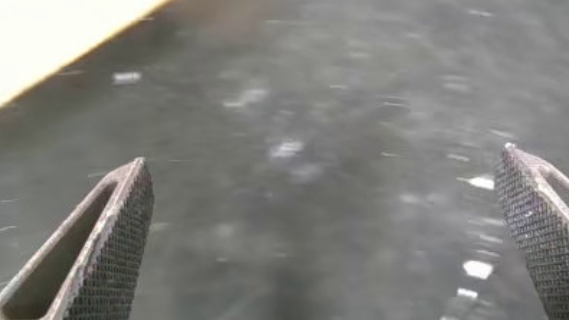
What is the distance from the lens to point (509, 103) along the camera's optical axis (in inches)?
10.42

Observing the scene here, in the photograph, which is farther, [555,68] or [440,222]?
[555,68]

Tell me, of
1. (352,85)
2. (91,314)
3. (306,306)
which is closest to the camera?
(91,314)

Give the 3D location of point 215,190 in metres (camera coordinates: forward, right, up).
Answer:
(0.228, -0.034, -0.015)

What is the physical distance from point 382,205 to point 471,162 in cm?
5.7

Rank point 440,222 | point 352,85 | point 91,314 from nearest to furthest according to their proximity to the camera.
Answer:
point 91,314 → point 440,222 → point 352,85

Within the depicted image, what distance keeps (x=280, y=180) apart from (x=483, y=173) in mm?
109

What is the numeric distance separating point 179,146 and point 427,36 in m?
0.155

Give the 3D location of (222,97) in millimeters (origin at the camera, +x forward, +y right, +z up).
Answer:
(246, -32, 33)

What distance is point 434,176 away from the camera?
244 mm

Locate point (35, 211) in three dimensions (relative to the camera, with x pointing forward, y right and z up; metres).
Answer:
(0.215, -0.116, -0.024)

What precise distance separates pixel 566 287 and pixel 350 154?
15.6 cm

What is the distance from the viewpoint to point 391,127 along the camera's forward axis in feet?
0.824

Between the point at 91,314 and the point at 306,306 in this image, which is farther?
the point at 306,306

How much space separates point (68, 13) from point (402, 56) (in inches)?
6.87

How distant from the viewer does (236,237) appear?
22.1 cm

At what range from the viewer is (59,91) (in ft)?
0.778

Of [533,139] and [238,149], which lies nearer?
[238,149]

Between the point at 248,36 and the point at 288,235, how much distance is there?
112 mm

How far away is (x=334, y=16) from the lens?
0.889ft

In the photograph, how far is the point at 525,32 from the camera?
28.3 centimetres

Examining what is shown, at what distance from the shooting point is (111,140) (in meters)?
0.231

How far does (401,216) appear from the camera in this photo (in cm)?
23.4
